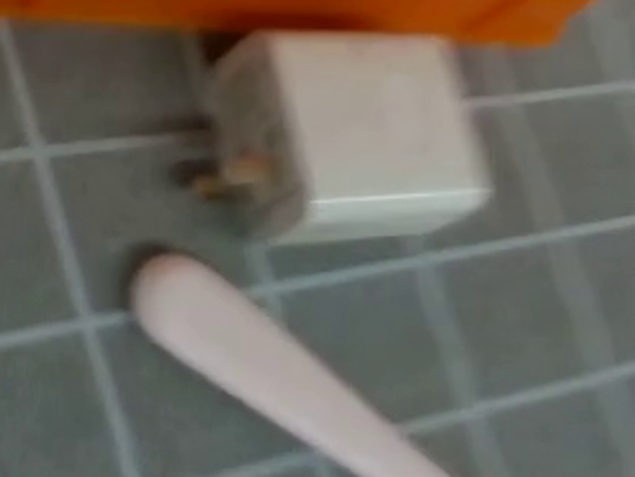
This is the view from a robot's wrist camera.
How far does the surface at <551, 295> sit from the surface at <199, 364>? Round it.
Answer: roughly 12 cm
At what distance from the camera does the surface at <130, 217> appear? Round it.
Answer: roughly 31 cm
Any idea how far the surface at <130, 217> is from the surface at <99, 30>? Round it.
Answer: roughly 5 cm
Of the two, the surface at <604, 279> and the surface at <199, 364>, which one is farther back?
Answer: the surface at <604, 279>
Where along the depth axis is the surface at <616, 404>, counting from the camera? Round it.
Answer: roughly 38 cm
